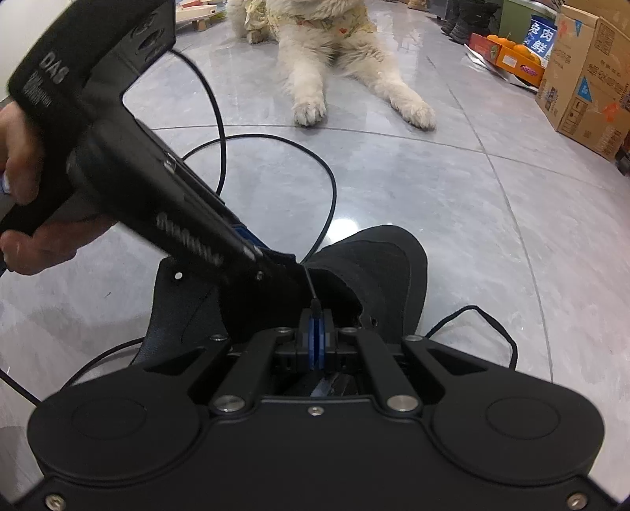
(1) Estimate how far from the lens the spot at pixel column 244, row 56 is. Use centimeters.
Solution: Approximately 65.7 centimeters.
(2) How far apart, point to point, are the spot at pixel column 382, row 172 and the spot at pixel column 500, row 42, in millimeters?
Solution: Approximately 783 millimeters.
